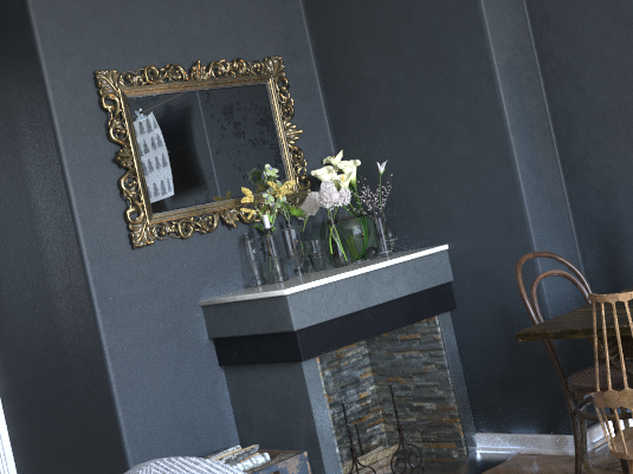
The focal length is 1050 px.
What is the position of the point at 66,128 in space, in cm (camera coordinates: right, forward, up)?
(-103, 433, 45)

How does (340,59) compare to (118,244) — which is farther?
(340,59)

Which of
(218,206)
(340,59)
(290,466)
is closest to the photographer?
(290,466)

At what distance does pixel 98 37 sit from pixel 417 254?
168 cm

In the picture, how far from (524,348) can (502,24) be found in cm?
142

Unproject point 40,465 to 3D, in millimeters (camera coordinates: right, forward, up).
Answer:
(-1289, 4948, -1067)

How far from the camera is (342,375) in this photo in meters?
5.08

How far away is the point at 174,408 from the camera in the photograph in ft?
14.8

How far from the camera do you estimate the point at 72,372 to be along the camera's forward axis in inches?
179

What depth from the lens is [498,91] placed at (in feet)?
14.7

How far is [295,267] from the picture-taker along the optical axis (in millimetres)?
4798

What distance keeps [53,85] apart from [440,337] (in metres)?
2.04

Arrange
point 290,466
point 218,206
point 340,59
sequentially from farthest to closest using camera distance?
1. point 340,59
2. point 218,206
3. point 290,466

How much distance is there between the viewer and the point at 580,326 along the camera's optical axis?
10.7 feet

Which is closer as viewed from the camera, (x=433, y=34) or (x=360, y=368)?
(x=433, y=34)

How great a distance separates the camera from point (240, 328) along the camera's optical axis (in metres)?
4.47

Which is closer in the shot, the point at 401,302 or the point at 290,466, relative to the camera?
the point at 290,466

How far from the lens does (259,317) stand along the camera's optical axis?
4.36 m

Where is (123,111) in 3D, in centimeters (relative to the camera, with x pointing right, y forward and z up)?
(-82, 448, 54)

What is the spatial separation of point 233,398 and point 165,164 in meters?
1.08

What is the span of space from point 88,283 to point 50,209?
38 cm

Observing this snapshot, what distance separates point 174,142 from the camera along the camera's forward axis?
464 centimetres

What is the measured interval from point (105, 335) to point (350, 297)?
3.36 feet
